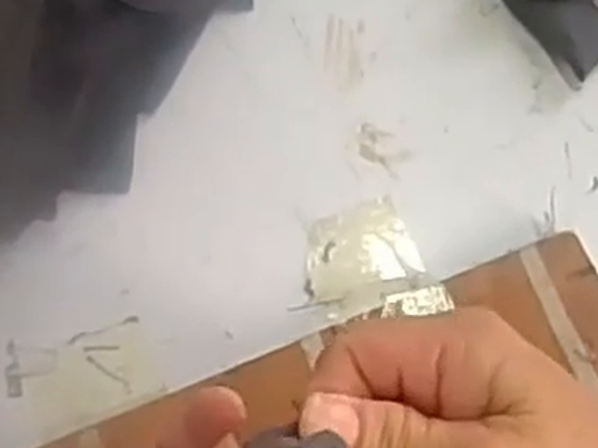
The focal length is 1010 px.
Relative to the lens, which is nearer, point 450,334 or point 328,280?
point 450,334

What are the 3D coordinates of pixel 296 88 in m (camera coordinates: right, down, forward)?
(-0.001, -0.070, 0.520)

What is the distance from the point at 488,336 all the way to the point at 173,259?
0.817ft

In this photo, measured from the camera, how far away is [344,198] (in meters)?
0.498

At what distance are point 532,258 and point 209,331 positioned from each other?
6.04 inches

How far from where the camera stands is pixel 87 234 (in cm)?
49.4

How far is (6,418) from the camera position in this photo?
46.5cm

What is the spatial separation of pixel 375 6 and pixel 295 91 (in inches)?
2.74

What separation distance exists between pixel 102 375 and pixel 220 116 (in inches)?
5.38

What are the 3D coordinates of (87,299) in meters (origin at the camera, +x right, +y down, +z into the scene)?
(-0.097, 0.034, 0.486)

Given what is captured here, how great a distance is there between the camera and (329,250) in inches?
19.20

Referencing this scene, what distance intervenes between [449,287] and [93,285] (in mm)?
166

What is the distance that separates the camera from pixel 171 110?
0.514 meters

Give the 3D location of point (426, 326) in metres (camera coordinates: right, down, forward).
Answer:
(0.035, 0.028, 0.278)

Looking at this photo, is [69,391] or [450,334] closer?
[450,334]

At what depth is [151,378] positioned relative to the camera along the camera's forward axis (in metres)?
0.472

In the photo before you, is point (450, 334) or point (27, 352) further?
point (27, 352)

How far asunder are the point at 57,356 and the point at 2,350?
2.4 cm

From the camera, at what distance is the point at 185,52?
0.520 metres

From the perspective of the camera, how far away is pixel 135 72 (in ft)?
1.663

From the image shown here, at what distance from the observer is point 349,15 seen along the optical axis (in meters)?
0.537
